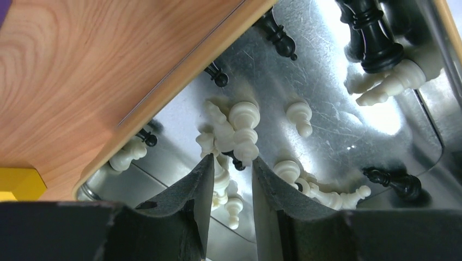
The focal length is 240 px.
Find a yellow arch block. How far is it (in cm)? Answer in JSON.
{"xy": [23, 187], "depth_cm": 18.0}
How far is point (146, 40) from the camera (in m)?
0.133
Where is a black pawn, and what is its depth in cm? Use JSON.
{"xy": [278, 37], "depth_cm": 11.6}
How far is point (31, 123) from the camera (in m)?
0.166
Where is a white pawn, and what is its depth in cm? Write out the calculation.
Pixel: (235, 206)
Endpoints: (233, 198), (233, 229)
Size in pixels = 229 - 198 = 31 px
Actual size ≈ 2.4 cm
Distance = focal length * actual size / size in pixels = 240 * 2.4 / 31 = 18.6 cm
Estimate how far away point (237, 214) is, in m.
0.196
